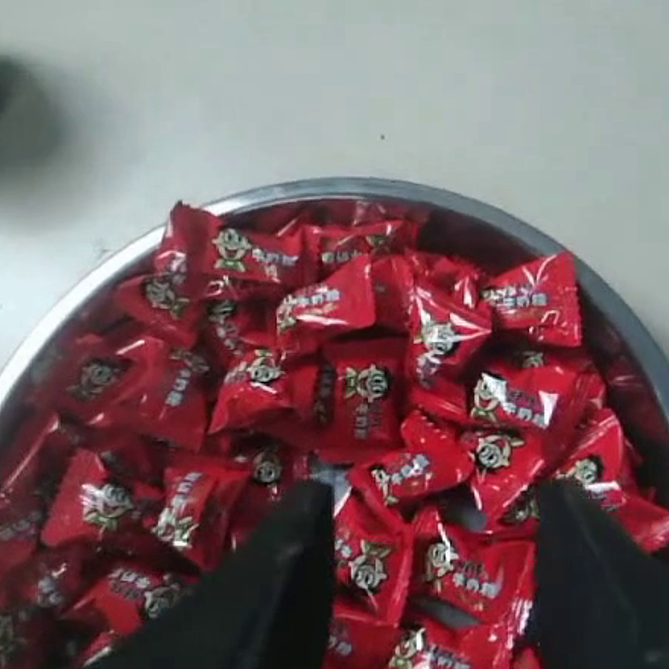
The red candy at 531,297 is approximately 2.6 cm in width.
